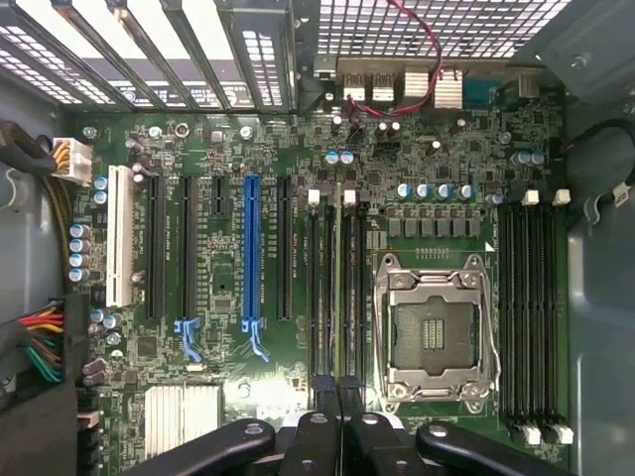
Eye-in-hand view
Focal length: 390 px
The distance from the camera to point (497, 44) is 21 cm.
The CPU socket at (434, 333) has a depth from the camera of 25 cm.
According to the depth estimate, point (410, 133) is 26 cm from the camera.
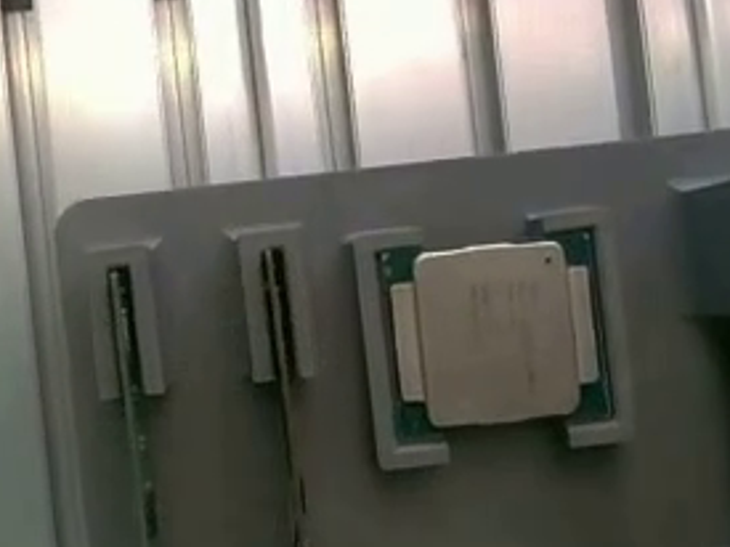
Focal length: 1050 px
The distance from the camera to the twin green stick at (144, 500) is 24 cm.
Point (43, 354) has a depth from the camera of 26 cm.
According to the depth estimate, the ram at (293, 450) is 24 cm from the camera.
